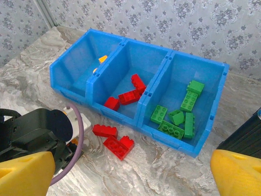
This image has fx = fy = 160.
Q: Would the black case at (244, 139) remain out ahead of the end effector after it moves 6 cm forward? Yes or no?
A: yes
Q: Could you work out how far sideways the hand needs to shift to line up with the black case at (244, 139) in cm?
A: 19.7 right
